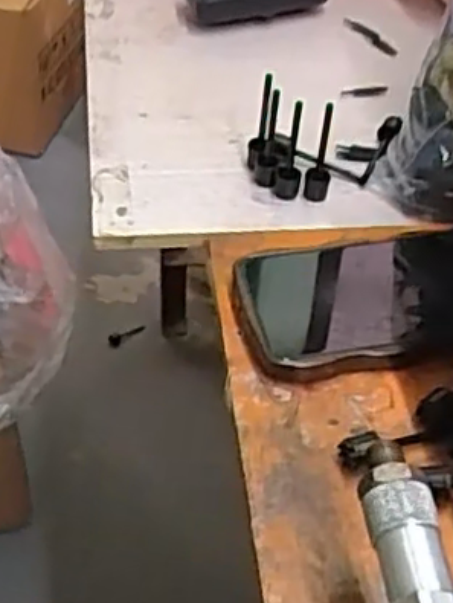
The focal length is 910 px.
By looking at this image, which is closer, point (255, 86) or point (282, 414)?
point (282, 414)

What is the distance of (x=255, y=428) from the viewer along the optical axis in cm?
42.2

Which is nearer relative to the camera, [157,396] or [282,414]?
[282,414]

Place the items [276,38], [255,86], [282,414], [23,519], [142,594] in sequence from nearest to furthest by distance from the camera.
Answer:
[282,414], [255,86], [276,38], [142,594], [23,519]

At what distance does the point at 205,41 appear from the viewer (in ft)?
2.149

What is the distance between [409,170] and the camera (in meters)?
0.533

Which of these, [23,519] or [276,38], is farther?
[23,519]

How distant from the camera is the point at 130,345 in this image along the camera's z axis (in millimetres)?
1391

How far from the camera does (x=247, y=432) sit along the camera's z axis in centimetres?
42.0

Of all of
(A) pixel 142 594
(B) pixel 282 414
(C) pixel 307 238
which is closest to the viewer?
(B) pixel 282 414

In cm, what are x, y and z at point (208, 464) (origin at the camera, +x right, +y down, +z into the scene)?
(-2.5, 21.5, 121.4)

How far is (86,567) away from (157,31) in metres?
0.716

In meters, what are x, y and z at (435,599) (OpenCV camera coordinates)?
(0.059, 0.084, 0.266)

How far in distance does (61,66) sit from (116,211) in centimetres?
114.3

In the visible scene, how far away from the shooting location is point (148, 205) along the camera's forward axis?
532 millimetres

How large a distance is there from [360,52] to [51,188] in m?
1.036

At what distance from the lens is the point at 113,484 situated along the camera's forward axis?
3.993ft

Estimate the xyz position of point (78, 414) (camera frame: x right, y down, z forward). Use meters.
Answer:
(-0.215, 0.164, 1.318)

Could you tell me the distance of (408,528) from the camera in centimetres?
30.8

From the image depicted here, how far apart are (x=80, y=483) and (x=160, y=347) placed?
259 mm

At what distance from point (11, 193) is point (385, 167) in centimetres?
66.1

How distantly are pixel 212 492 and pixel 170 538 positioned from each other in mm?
79

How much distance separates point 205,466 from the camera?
121.2 cm
